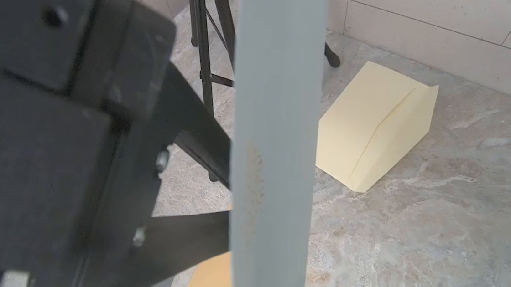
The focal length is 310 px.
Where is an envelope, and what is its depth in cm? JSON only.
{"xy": [376, 121], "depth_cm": 50.1}
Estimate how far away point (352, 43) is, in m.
0.585
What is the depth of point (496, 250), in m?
0.388
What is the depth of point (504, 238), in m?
0.392
